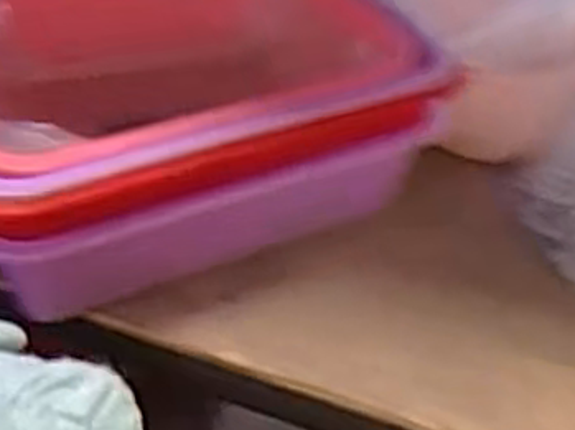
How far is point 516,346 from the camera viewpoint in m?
0.627

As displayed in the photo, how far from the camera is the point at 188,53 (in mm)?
723

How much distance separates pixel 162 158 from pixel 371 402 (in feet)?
0.556

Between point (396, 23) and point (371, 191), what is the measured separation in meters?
0.109

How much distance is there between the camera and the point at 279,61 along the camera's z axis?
727 mm

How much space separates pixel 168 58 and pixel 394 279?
203 millimetres

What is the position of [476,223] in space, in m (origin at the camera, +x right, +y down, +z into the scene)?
(0.118, 0.005, 0.707)

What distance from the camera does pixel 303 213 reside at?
663mm

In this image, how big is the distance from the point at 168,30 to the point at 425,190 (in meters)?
0.200

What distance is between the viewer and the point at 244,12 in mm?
726

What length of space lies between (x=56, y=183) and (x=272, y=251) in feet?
0.545

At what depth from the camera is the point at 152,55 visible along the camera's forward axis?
722 mm

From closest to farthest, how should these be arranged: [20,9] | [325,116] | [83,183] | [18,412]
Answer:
[18,412], [83,183], [325,116], [20,9]

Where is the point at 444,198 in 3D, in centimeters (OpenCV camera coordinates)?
(10.3, -1.1, 74.4)

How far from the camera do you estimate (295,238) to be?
683 millimetres

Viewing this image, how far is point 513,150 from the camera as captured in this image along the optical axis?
0.767 metres

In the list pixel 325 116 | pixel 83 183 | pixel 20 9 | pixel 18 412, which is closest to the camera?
pixel 18 412

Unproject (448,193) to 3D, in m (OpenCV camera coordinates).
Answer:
(0.106, -0.014, 0.747)

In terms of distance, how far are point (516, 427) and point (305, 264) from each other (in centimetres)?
16.1

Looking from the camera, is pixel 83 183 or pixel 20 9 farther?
pixel 20 9

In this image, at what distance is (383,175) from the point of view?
0.678 meters
